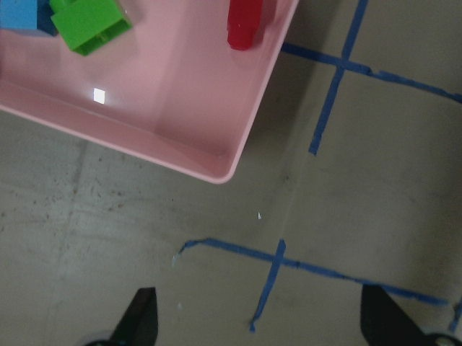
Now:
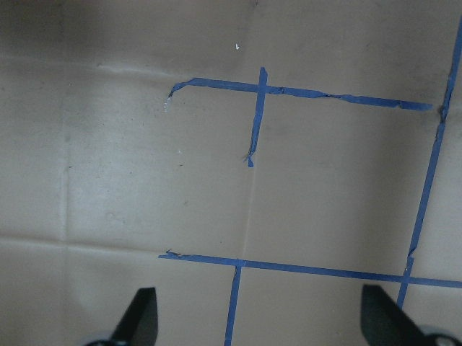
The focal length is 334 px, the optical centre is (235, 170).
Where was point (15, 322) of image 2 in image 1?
out of view
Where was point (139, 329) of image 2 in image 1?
on the gripper
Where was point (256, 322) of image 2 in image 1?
out of view
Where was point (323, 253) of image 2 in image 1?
out of view
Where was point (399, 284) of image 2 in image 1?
out of view
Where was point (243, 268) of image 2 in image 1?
out of view
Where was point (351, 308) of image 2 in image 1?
out of view
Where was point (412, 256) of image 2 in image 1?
out of view
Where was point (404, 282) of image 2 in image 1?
out of view
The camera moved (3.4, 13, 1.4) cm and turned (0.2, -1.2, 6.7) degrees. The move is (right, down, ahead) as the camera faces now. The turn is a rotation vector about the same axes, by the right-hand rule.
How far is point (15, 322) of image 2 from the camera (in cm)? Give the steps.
Same point in image 1: out of view, so can't triangulate
Depth by eye: about 49.2 cm
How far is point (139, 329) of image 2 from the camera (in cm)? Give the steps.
Same point in image 1: it moves with the camera, so can't triangulate
Depth by eye: about 11.8 cm
